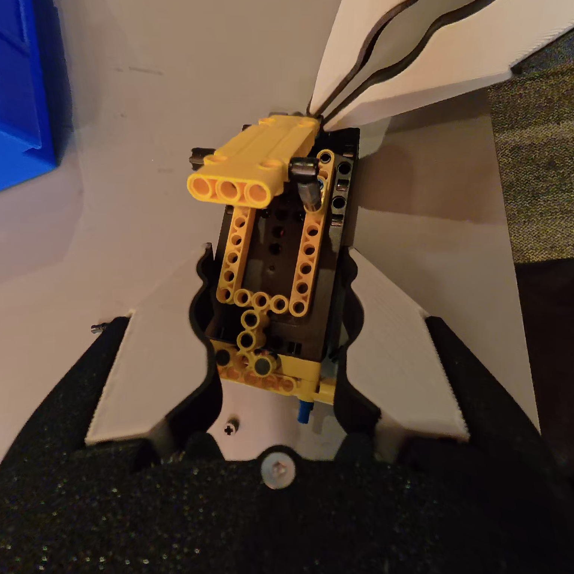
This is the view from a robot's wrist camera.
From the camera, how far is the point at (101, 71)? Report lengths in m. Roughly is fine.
about 0.19 metres
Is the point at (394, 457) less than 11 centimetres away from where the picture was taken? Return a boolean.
true
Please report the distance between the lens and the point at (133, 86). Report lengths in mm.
about 188 millimetres
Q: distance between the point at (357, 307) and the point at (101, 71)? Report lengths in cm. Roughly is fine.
about 23 centimetres
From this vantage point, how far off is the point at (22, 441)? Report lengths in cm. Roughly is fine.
about 6 centimetres
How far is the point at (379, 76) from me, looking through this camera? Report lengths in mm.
about 104 millimetres
